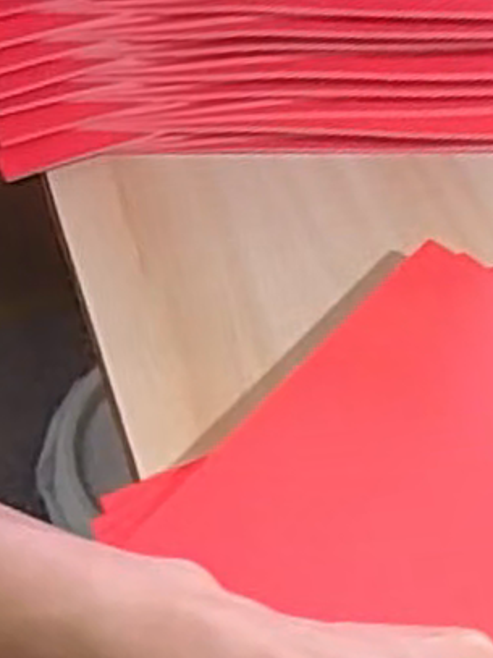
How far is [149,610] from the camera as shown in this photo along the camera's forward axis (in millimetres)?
366

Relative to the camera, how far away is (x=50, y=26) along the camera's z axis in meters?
0.53

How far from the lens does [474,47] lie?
546 millimetres

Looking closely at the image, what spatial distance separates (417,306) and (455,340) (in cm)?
2.1

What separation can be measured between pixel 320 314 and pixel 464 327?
0.06 metres

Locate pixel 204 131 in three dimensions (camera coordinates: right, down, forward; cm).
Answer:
(-2.0, -9.3, 56.0)

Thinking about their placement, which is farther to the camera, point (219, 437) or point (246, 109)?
point (246, 109)

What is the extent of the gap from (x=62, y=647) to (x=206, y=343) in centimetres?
16.7

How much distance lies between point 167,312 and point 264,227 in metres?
0.06

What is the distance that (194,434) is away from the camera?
18.76 inches

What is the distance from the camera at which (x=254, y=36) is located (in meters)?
0.54

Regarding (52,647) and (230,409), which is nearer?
(52,647)

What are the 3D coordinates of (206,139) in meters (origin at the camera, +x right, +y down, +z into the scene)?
(-0.019, -0.089, 0.562)

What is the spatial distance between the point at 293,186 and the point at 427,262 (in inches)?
3.03

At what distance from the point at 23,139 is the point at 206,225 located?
94 mm

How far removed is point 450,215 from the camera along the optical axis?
54.5cm

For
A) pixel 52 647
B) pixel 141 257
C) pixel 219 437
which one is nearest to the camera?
pixel 52 647

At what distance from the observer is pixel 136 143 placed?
559mm

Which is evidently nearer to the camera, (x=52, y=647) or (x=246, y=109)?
(x=52, y=647)

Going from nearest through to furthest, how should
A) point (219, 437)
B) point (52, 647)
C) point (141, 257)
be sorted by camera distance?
point (52, 647) < point (219, 437) < point (141, 257)

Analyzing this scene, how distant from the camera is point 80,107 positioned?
546 millimetres

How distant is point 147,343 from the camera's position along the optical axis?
1.643 feet

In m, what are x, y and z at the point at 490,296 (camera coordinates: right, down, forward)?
(0.098, -0.014, 0.497)
